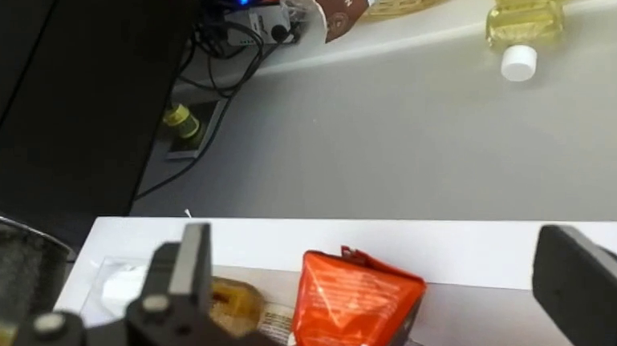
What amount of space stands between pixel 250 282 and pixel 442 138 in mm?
329

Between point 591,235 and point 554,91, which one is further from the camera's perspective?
point 554,91

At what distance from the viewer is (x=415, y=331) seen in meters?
0.418

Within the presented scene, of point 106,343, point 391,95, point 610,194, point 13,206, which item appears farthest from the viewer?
point 391,95

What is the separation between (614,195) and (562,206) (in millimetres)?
43

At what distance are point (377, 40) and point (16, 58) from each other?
458 millimetres

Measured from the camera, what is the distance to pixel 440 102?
0.697 m

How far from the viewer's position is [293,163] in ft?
2.523

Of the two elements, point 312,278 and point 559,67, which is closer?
point 312,278

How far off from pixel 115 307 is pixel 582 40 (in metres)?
0.536

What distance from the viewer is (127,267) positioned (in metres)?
0.475

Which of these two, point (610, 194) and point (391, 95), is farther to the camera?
point (391, 95)

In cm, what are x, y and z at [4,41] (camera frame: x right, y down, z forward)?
(-26.4, -11.5, 49.4)

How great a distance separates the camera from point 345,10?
0.699m

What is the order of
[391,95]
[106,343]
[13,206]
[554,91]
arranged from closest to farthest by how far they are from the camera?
1. [106,343]
2. [13,206]
3. [554,91]
4. [391,95]

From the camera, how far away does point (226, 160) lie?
83.5cm

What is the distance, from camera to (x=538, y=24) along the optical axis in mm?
629

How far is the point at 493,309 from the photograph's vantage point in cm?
34.1

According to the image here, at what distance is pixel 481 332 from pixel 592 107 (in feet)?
1.053

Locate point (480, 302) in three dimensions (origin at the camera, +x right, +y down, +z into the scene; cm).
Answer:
(9.5, 7.2, 33.6)

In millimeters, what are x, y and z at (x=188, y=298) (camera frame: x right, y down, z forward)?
(-24, 25, 117)

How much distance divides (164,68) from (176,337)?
1.914 feet

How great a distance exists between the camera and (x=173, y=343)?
0.102 metres
